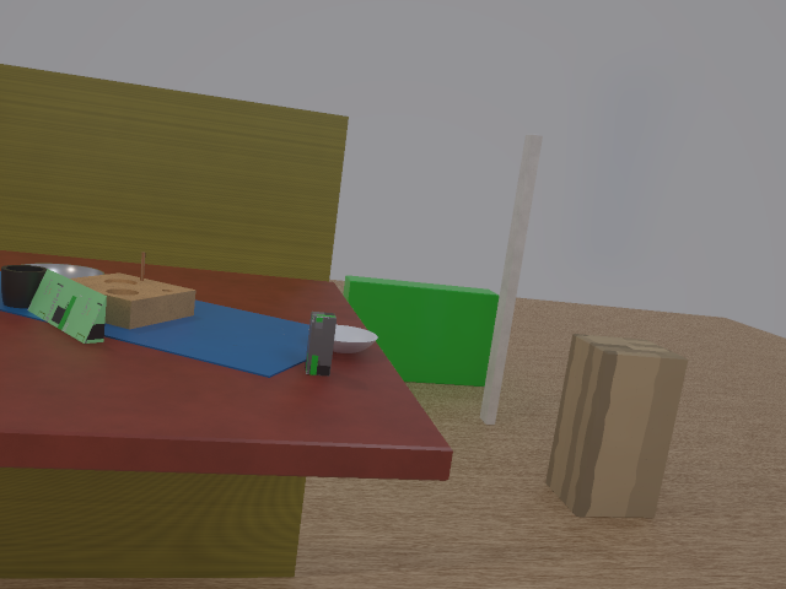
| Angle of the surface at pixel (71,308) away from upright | 22 deg |
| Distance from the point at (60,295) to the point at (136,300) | 7.8 cm |
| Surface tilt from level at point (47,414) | 0 deg |
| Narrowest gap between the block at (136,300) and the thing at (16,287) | 0.5 cm |
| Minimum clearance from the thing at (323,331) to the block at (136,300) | 20.3 cm |
